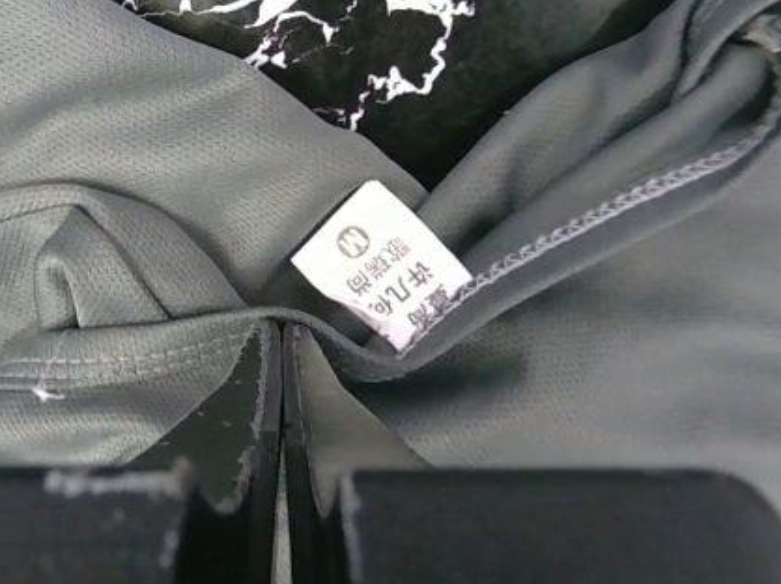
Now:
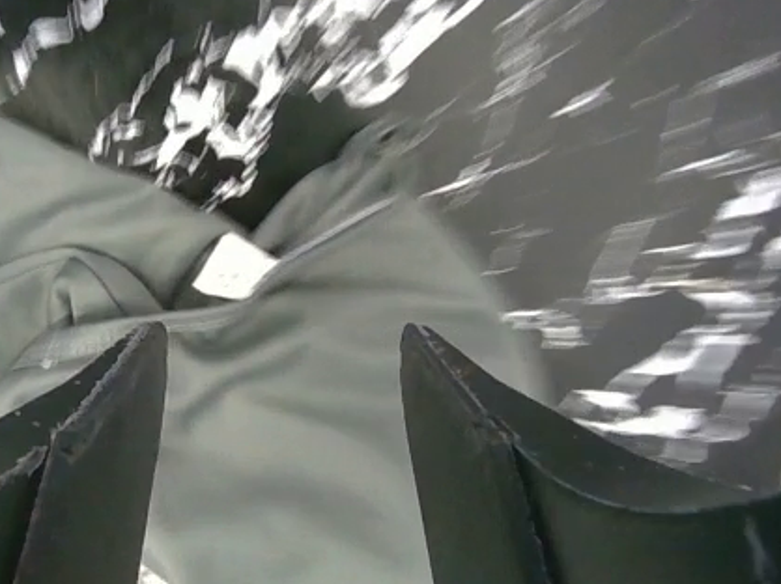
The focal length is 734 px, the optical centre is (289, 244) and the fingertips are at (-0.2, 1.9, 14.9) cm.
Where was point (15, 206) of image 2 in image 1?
out of view
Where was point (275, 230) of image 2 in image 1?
[484, 184]
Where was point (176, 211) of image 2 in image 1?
[286, 127]
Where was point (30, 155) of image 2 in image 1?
out of view
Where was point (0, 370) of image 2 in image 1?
out of view
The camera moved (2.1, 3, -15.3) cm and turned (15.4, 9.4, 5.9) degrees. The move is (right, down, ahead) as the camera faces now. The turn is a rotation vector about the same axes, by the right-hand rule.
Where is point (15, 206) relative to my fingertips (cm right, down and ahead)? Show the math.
Same point in image 1: out of view, so can't triangulate
Estimated depth ≈ 28.3 cm
Right of the camera = (x − centre x) × depth ÷ focal length = (15 − 289) × 28.3 ÷ 734 = -10.6 cm
Down from the camera = (y − centre y) × depth ÷ focal length = (206 − 244) × 28.3 ÷ 734 = -1.5 cm
From the fingertips = (right, down, depth) − fingertips = (-10.6, -1.5, 28.3) − (-0.2, 1.9, 14.9) = (-10.4, -3.4, 13.4) cm
Would closing now pinch that exact spot? no
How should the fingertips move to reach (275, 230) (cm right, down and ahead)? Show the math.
Same point in image 1: (484, 184)
Lens distortion: small
Without the rotation = (484, 184) rotated by (-15.4, -9.4, -5.9) degrees = (363, 369)
Disparity in y = 369 − 230 = 139 px
Pixels from centre = 369 − 244 = 125 px
Depth = (focal length × move down − pixels from centre × move ahead) ÷ disparity = (734 × 3 − 125 × (-15.3)) ÷ 139 = (2202 − (-1912.5)) ÷ 139 = 4114.5 ÷ 139 = 29.6 cm
Right of the camera = (x − centre x) × depth ÷ focal length = (275 − 289) × 29.6 ÷ 734 = -0.6 cm
Down from the camera = (y − centre y) × depth ÷ focal length = (230 − 244) × 29.6 ÷ 734 = -0.6 cm
From the fingertips = (right, down, depth) − fingertips = (-0.6, -0.6, 29.6) − (-0.2, 1.9, 14.9) = (-0.4, -2.5, 14.7) cm
Would closing now pinch that exact spot? no
